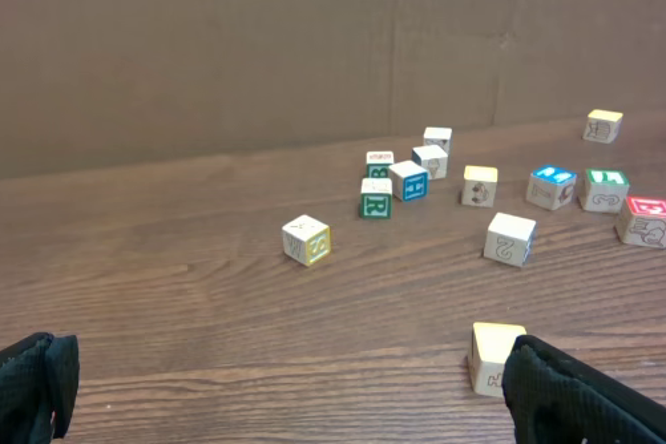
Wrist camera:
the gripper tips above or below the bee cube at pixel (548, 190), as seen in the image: below
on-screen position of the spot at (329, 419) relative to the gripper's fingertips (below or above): below
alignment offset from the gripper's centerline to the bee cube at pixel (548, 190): 26.5 centimetres right / 9.7 centimetres down
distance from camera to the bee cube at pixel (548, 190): 41.4 centimetres
